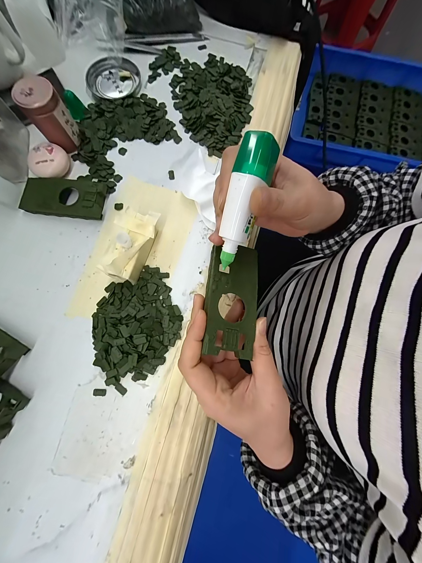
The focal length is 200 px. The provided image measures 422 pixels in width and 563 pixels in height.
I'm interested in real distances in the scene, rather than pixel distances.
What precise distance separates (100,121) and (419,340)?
43.2cm

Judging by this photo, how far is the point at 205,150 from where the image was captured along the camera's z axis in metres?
0.295

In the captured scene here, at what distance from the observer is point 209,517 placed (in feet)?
1.876

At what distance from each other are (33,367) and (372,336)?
35.2cm

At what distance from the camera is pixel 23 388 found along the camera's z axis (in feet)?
0.754

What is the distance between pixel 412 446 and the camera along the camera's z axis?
12.8cm

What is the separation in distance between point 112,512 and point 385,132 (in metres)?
1.035

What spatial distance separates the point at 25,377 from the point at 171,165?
0.322m

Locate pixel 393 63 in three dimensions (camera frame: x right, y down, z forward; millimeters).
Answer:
(566, -678, 628)

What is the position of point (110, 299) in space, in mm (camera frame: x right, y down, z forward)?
(-122, 22, 245)

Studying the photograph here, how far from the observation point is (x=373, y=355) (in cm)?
16.4

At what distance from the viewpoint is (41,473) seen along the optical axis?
217 mm

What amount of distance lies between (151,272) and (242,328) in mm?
144

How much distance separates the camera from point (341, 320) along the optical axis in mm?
198

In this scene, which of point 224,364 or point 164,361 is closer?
point 224,364

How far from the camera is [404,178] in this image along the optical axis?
10.06 inches

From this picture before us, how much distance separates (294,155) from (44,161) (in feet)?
1.993

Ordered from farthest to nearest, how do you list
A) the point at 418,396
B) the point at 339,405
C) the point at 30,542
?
the point at 30,542, the point at 339,405, the point at 418,396

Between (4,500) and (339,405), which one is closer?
(339,405)

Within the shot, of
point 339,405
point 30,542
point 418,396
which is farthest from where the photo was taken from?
point 30,542

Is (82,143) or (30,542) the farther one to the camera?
(82,143)

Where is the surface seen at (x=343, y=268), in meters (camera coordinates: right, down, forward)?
(0.141, -0.014, 0.215)

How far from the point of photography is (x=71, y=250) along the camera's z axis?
0.262m
